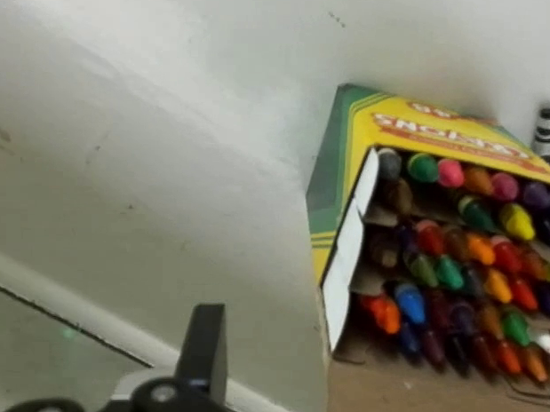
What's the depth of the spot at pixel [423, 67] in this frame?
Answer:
Approximately 27.4 cm.
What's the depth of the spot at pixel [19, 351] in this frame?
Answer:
Approximately 33.1 cm.
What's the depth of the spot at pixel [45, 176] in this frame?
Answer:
Approximately 29.4 cm.
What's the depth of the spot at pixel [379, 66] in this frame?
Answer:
Approximately 27.4 cm.
